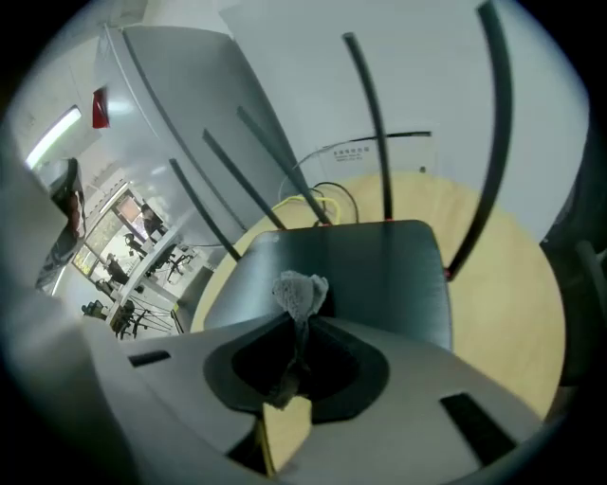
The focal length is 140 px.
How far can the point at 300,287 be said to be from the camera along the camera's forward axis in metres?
0.105

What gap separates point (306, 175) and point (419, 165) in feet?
1.199

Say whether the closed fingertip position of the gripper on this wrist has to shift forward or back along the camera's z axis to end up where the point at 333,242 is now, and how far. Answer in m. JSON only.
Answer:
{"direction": "forward", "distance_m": 0.054}

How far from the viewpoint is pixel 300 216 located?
31.5 cm

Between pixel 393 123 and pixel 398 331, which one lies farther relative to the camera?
pixel 393 123

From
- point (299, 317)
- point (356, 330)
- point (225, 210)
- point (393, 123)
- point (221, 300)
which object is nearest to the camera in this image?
point (356, 330)

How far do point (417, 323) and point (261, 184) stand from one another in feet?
1.907

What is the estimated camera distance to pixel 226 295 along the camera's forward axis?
0.565 feet

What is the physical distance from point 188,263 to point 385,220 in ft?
10.054

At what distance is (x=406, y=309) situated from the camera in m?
0.086

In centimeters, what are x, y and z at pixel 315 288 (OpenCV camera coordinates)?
(1.0, 3.8, 10.9)

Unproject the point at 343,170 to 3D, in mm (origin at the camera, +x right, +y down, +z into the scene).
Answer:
(126, -219, 406)

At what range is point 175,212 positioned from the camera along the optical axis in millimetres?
417

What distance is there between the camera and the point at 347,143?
33.7cm

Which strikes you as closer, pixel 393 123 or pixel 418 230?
pixel 418 230

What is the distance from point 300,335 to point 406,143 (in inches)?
16.07

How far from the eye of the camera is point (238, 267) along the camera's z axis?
0.203m

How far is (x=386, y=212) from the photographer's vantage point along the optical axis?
0.505 ft

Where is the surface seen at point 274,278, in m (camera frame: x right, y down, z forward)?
(-0.033, 0.043, 0.159)

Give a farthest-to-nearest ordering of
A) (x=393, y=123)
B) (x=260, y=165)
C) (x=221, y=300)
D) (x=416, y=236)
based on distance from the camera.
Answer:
(x=260, y=165) → (x=393, y=123) → (x=221, y=300) → (x=416, y=236)

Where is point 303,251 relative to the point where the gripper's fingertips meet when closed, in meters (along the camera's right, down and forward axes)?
(0.008, -0.040, 0.064)

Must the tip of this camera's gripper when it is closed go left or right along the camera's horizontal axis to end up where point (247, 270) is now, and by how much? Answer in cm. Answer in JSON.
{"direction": "left", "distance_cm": 7.1}

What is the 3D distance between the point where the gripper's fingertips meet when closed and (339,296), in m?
0.039

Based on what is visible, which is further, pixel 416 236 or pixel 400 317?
pixel 416 236

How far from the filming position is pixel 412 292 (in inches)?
3.60

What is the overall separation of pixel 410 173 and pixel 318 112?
11.36 inches

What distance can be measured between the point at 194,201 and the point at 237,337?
0.189 meters
